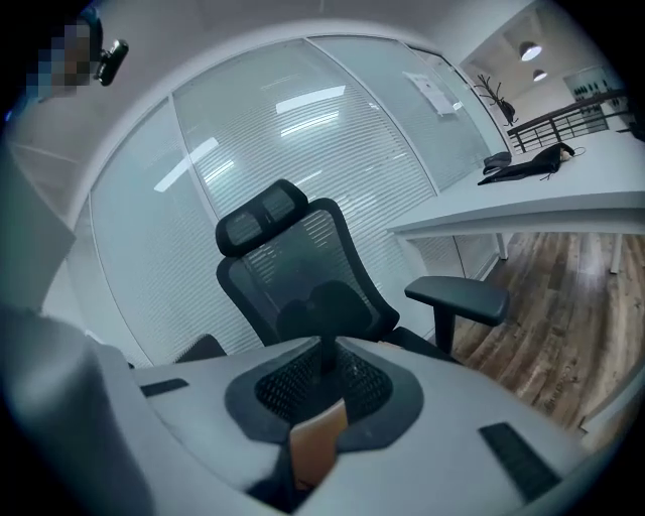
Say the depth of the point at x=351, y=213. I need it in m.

0.67

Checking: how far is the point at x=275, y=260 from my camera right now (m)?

0.53

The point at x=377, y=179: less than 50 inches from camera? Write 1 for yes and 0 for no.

1

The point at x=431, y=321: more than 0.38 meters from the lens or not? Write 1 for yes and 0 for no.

1

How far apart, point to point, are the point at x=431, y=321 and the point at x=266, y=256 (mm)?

948

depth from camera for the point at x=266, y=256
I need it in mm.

533

